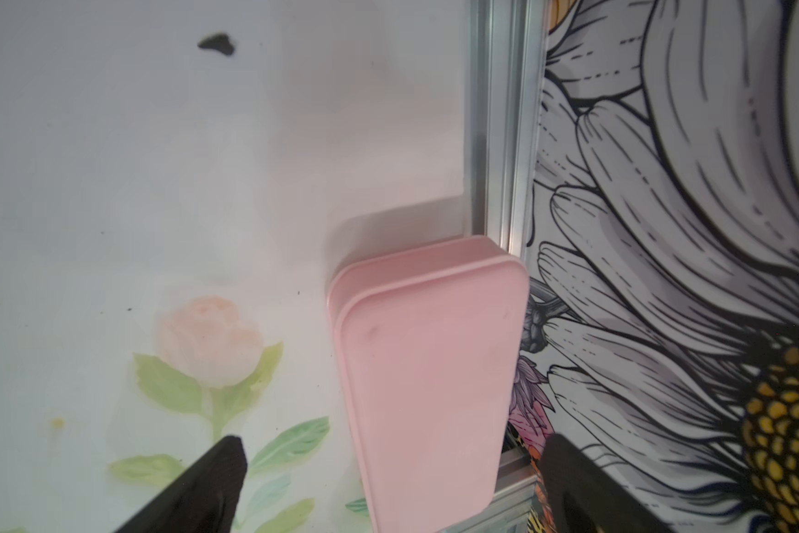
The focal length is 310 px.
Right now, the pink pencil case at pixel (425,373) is 5.0 centimeters from the gripper tips.
